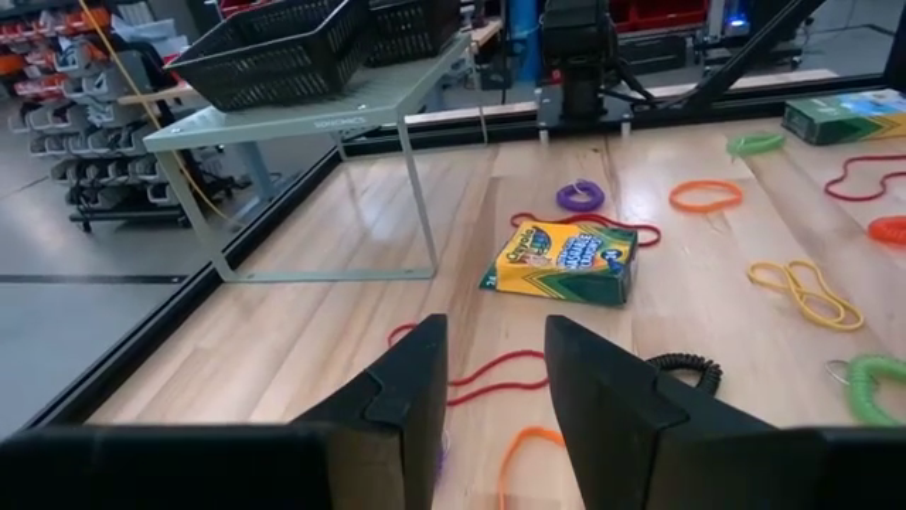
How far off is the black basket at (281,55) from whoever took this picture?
approx. 0.344 m

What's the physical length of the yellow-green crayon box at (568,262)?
approx. 0.105 m

